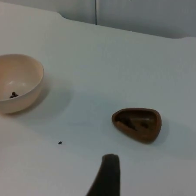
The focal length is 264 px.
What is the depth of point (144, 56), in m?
0.690
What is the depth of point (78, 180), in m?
0.443
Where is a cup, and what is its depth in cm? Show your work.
Location: (137, 124)
Edge pixels: (114, 125), (161, 125)
Apparent size = 161 − 114 = 47 px
Physical size ≈ 8.8 cm
Depth = focal length × physical size ÷ apparent size = 264 × 8.8 ÷ 47 = 49.4 cm
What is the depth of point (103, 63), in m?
0.671
